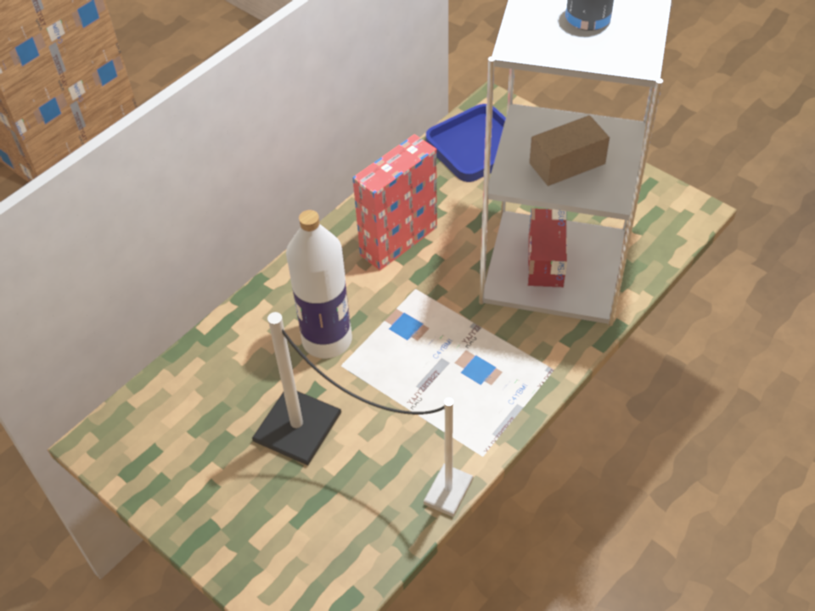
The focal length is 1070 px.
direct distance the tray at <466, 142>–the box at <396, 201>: 1 ft.
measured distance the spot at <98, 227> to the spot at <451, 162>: 2 ft.
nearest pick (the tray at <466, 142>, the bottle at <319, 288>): The bottle.
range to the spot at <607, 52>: 5 ft.
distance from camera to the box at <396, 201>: 6 ft.
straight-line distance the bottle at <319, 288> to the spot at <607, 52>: 2 ft.
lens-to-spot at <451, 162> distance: 7 ft.
